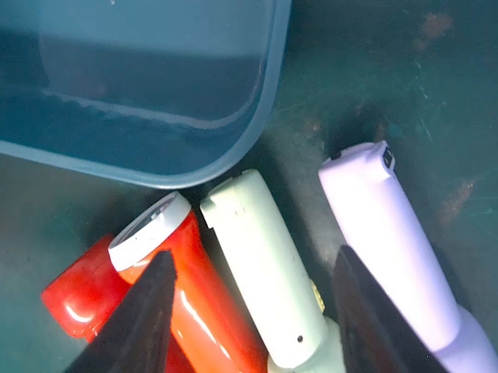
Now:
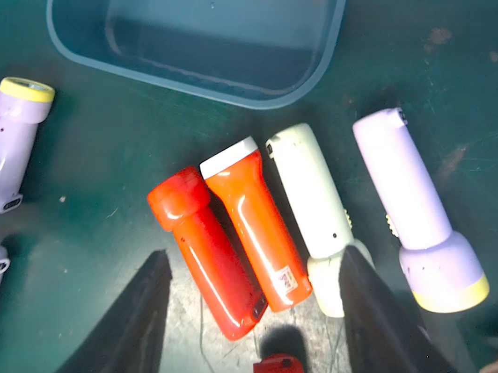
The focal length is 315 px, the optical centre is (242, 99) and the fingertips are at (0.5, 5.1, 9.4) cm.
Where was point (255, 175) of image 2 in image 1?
[187, 252]
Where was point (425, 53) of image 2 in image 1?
[416, 52]
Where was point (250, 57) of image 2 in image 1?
[173, 74]
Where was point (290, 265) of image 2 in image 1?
[245, 371]
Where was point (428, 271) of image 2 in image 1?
out of view
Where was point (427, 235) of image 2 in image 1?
[430, 336]
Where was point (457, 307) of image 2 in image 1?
out of view
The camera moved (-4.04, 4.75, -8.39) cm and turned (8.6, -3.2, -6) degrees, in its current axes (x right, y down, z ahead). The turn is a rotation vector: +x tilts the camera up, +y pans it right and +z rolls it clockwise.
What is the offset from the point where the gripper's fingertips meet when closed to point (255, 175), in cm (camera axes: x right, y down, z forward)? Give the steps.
Match in image 1: (187, 252)
Lens distortion: small
Corrected for the turn = (187, 252) rotated by (-8.6, 3.2, 6) degrees = (181, 307)
Shift in y = 307 - 175 = 132 px
Pixels from centre = 307 - 99 = 208 px
Depth = (focal length · move down - pixels from centre · move ahead) / shift = (315 · 4.75 - 208 · (-8.39)) / 132 = (1496.25 - (-1745.12)) / 132 = 3241.37 / 132 = 24.6 cm
Right of the camera ≈ 1.0 cm
Down from the camera ≈ 5.5 cm
From the fingertips = (right, down, depth) - fingertips = (1.0, 5.5, 24.6) - (0.5, 5.1, 9.4) = (0.5, 0.4, 15.2) cm
Between the fingers? no
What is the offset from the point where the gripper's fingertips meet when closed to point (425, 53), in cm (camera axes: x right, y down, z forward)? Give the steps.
Match in image 1: (416, 52)
Lens distortion: small
Corrected for the turn = (416, 52) rotated by (-8.6, 3.2, 6) degrees = (440, 119)
Shift in y = 119 - 53 = 66 px
Pixels from centre = 119 - 99 = 20 px
Depth = (focal length · move down - pixels from centre · move ahead) / shift = (315 · 4.75 - 20 · (-8.39)) / 66 = (1496.25 - (-167.8)) / 66 = 1664.05 / 66 = 25.2 cm
Right of the camera ≈ 14.6 cm
Down from the camera ≈ -3.5 cm
From the fingertips = (right, down, depth) - fingertips = (14.6, -3.5, 25.2) - (0.5, 5.1, 9.4) = (14.1, -8.6, 15.8) cm
Between the fingers? no
